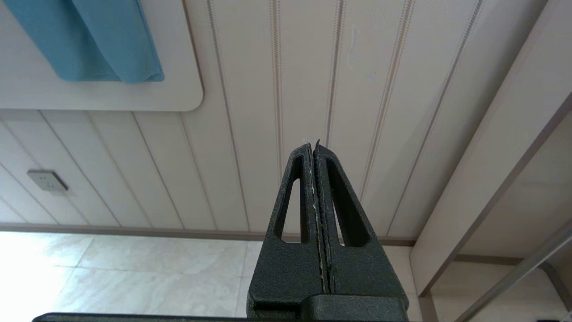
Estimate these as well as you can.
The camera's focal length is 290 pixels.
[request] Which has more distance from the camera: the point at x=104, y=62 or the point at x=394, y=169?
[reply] point at x=394, y=169
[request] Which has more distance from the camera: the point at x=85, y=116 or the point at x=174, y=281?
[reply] point at x=174, y=281
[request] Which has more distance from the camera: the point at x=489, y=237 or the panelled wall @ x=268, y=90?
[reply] point at x=489, y=237
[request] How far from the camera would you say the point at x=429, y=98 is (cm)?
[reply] 64.8
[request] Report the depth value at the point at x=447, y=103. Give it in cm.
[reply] 65.2
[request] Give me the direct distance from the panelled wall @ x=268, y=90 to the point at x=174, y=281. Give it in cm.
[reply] 73.3
